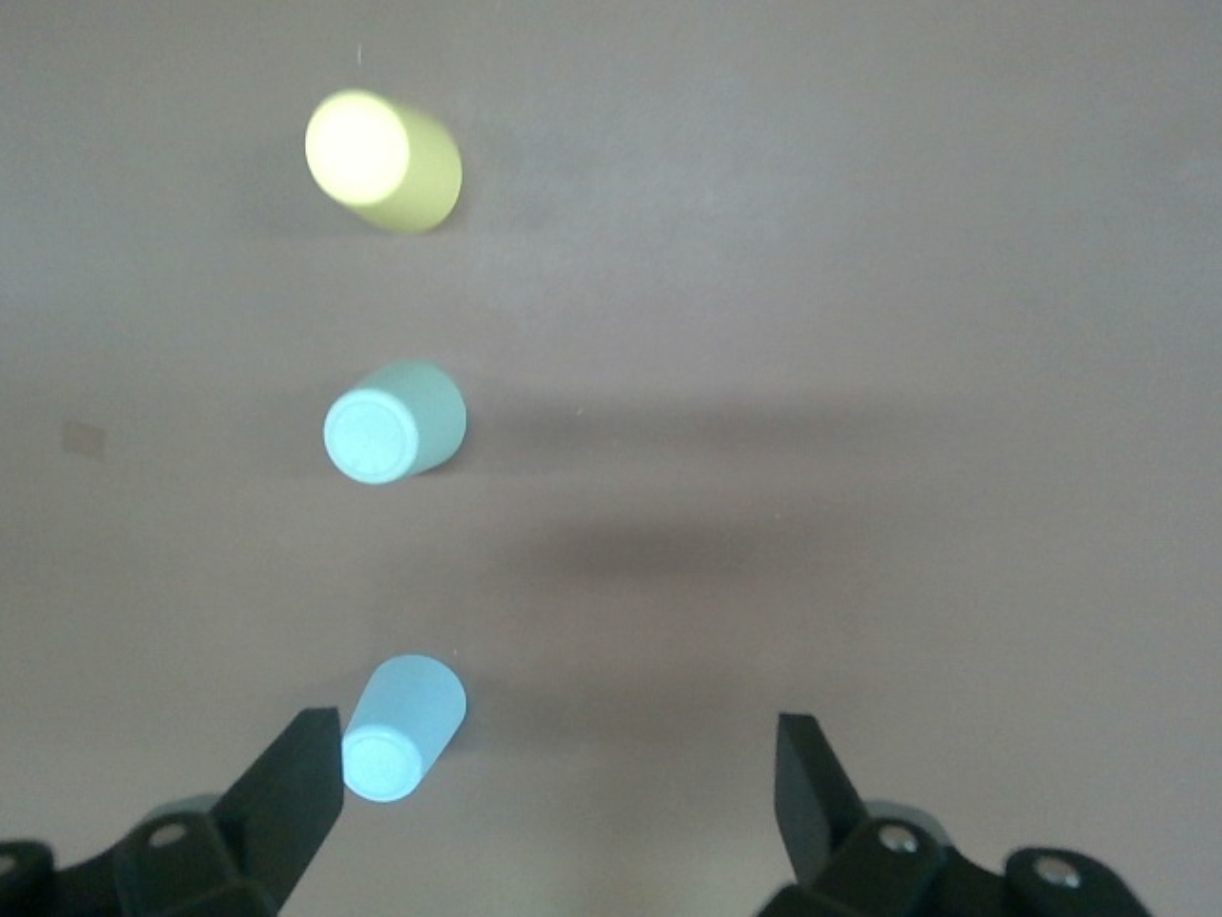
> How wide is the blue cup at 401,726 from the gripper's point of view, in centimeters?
6.5 centimeters
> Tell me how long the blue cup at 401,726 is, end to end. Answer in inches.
4.2 inches
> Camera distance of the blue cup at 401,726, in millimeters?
468 millimeters
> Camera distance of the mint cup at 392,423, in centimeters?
42.1 centimeters
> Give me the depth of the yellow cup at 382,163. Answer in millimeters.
392 millimeters
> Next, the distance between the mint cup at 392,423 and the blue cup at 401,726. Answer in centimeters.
19.6 centimeters
